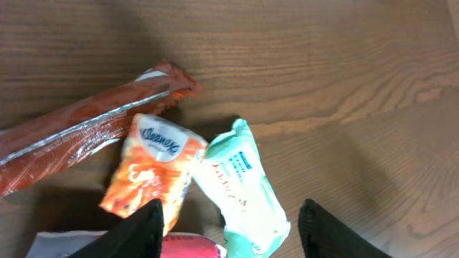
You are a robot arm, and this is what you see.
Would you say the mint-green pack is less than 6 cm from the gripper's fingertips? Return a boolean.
false

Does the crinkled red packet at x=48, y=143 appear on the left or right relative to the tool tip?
Left for the crinkled red packet at x=48, y=143.

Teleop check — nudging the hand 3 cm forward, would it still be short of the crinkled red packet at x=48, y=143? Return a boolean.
true

